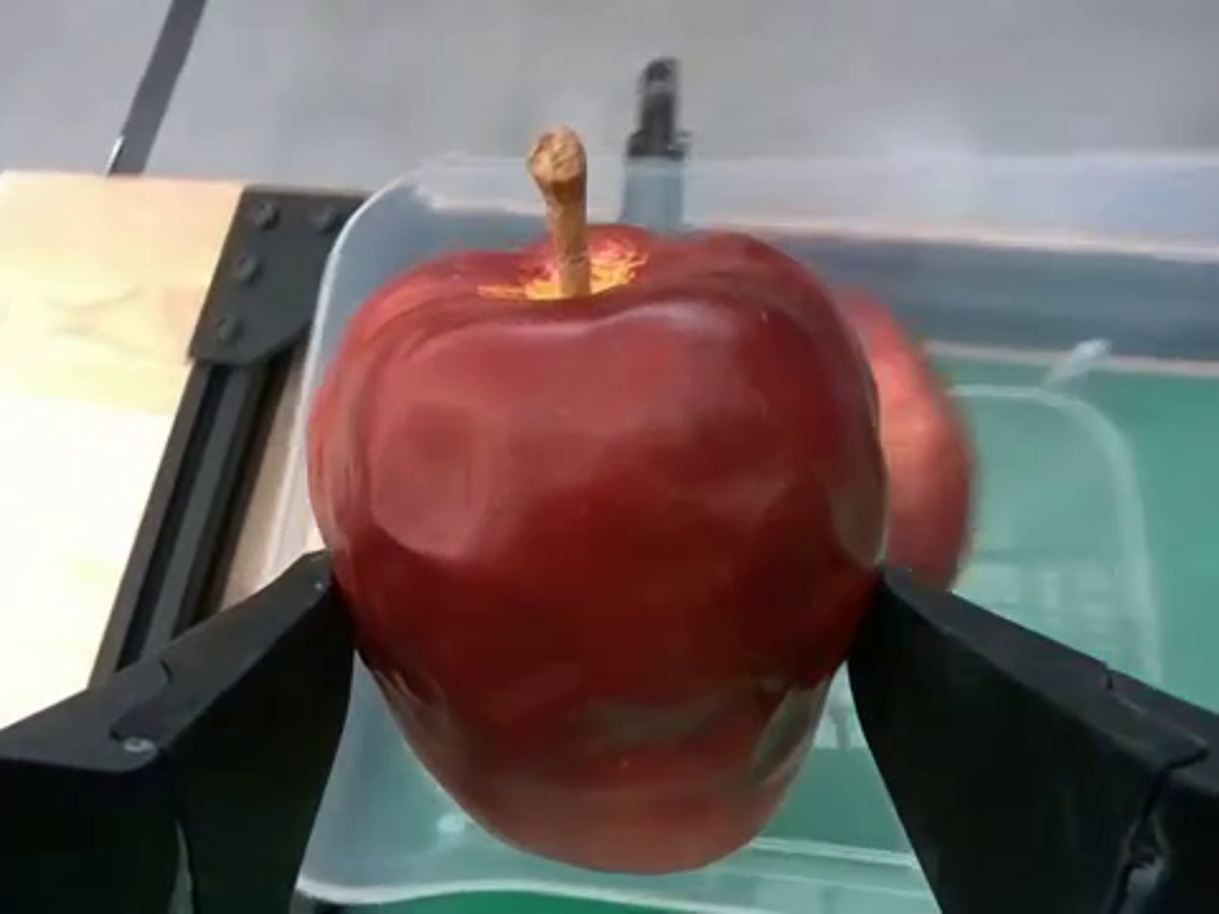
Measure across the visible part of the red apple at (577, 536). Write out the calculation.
True size ≈ 7.4 cm
Endpoints: (440, 779), (748, 236)
Size in pixels = √((748 − 440)² + (779 − 236)²) = 624 px
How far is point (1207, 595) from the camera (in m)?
0.20
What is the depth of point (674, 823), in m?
0.10
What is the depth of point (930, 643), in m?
0.09
